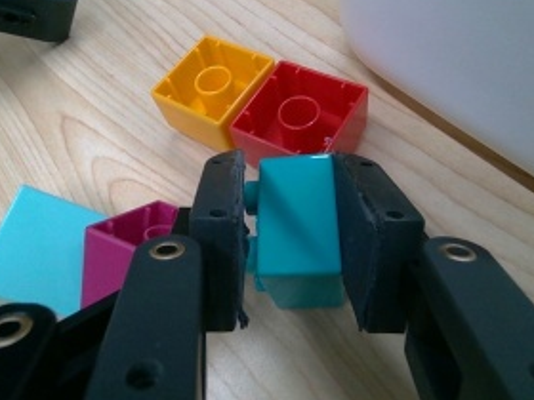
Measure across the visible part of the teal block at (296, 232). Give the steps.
Real size: about 1.8 cm
Opposite edges: (255, 236), (339, 229)
Size in the image = sqrt((339 - 255)^2 + (236 - 229)^2) = 84 px
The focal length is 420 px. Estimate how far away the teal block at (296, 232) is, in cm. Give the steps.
Depth = focal length * real size / size in the image = 420 * 1.8 / 84 = 9.0 cm
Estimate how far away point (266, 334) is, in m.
0.12
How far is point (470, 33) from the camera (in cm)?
9.8
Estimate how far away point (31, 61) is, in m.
0.20
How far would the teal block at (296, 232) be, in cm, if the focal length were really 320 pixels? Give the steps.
Depth = focal length * real size / size in the image = 320 * 1.8 / 84 = 6.9 cm
